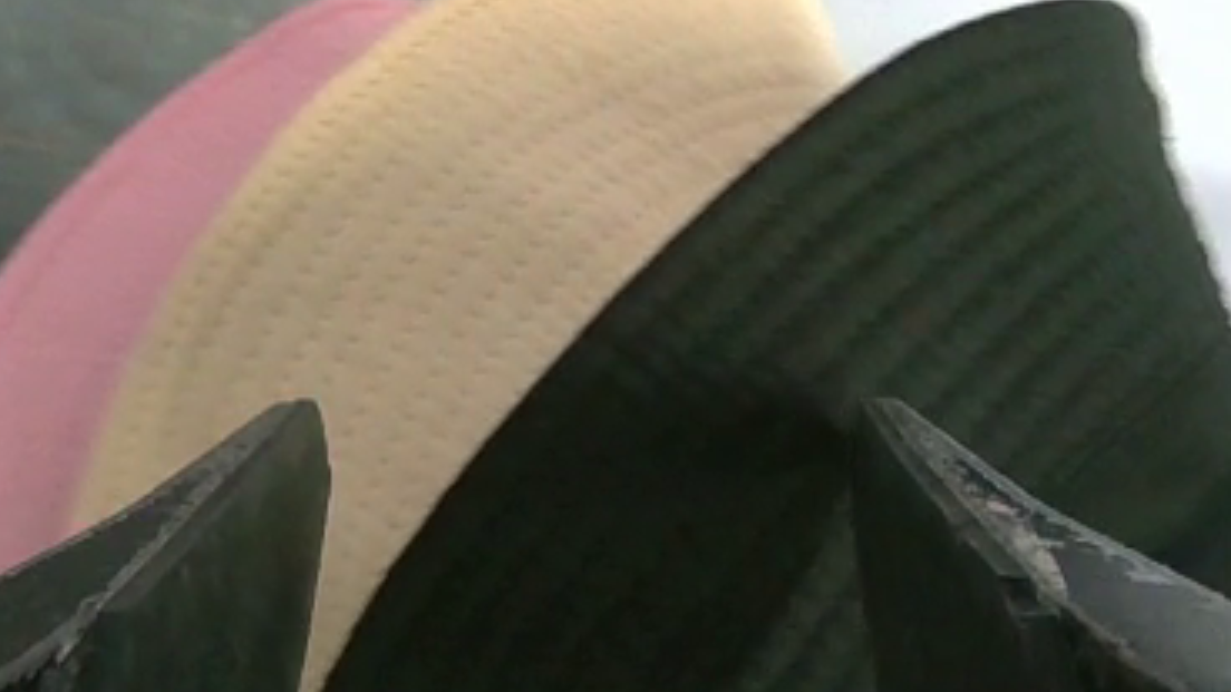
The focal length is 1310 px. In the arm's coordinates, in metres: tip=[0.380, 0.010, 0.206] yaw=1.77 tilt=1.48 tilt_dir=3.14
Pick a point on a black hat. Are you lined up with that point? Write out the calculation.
Black hat: at (851, 456)
Going straight down, the gripper lands at: (581, 420)
Offset right in the image ≈ 0.008 m
Offset up in the image ≈ -0.006 m
Image right, in the arm's axes = (cos(yaw), sin(yaw)) = (cos(1.77), sin(1.77)) = (-0.198, 0.980)
Image up, in the arm's axes = (-sin(yaw), cos(yaw)) = (-0.980, -0.198)
Move = offset right · image right + offset up · image up = 0.008 · (-0.198, 0.980) + (-0.006) · (-0.980, -0.198) = (0.004, 0.009) m
Goal = tip + move = (0.380, 0.010) + (0.004, 0.009) = (0.384, 0.019) m
Distance to move = √(0.004² + 0.009²) = 0.010 m
Lined up (within 0.02 m)? 0.010 < 0.02, so yes
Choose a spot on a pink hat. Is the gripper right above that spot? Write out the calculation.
Pink hat: at (65, 356)
Going straight down, the gripper lands at: (581, 420)
Offset right in the image ≈ 0.022 m, after correcting for the viewing angle (in raw pixels, the point is left of the landing spot)
Offset up in the image ≈ 0.034 m
Image right, in the arm's axes = (cos(yaw), sin(yaw)) = (cos(1.77), sin(1.77)) = (-0.198, 0.980)
Image up, in the arm's axes = (-sin(yaw), cos(yaw)) = (-0.980, -0.198)
Move = offset right · image right + offset up · image up = 0.022 · (-0.198, 0.980) + 0.034 · (-0.980, -0.198) = (-0.038, 0.015) m
Goal = tip + move = (0.380, 0.010) + (-0.038, 0.015) = (0.342, 0.025) m
Distance to move = √((-0.038)² + 0.015²) = 0.041 m
Lined up (within 0.02 m)? 0.041 ≥ 0.02, so no
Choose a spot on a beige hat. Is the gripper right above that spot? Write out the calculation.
Beige hat: at (483, 188)
Going straight down, the gripper lands at: (581, 420)
Offset right in the image ≈ 0.031 m, after correcting for the viewing angle (in raw pixels, the point is left of the landing spot)
Offset up in the image ≈ 0.054 m
Image right, in the arm's axes = (cos(yaw), sin(yaw)) = (cos(1.77), sin(1.77)) = (-0.198, 0.980)
Image up, in the arm's axes = (-sin(yaw), cos(yaw)) = (-0.980, -0.198)
Move = offset right · image right + offset up · image up = 0.031 · (-0.198, 0.980) + 0.054 · (-0.980, -0.198) = (-0.059, 0.020) m
Goal = tip + move = (0.380, 0.010) + (-0.059, 0.020) = (0.321, 0.030) m
Distance to move = √((-0.059)² + 0.020²) = 0.062 m
Lined up (within 0.02 m)? 0.062 ≥ 0.02, so no
